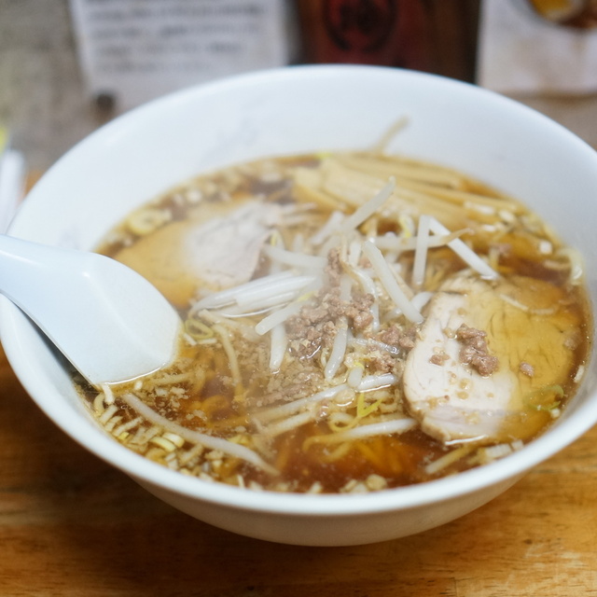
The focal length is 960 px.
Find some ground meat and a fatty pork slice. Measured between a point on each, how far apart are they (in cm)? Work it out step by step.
Ground meat: at (476, 350), depth ≈ 30.8 cm
Fatty pork slice: at (515, 349), depth ≈ 31.4 cm
Offset in the image plane ≈ 1.4 cm
Depth offset = 31.4 - 30.8 = 0.6 cm
Distance = √(offset in the image plane² + depth offset²) = √(1.4² + 0.6²) = 1.5 cm
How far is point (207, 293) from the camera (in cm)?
34.7
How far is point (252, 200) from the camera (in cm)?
38.9
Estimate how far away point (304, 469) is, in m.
0.289
